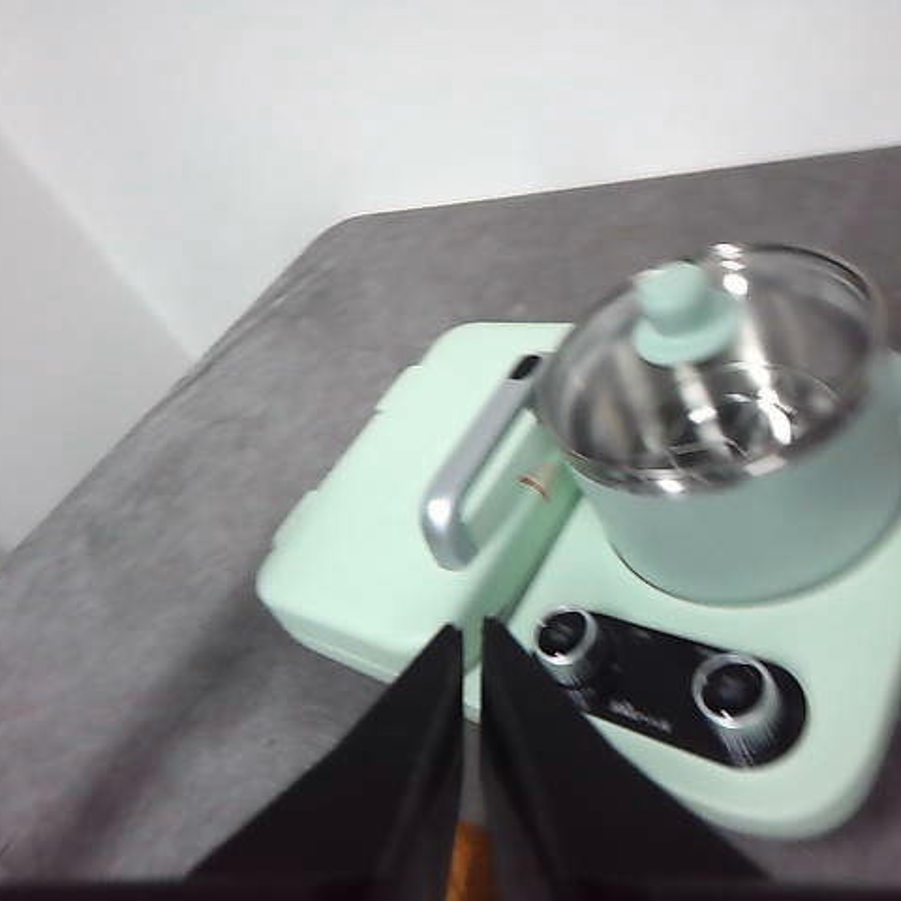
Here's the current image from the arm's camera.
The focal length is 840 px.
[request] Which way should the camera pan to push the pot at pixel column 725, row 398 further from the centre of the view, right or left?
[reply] left
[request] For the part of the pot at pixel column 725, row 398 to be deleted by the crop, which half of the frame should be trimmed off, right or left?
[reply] right
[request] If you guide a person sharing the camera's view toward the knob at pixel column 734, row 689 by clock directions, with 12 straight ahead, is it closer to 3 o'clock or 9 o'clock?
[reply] 3 o'clock
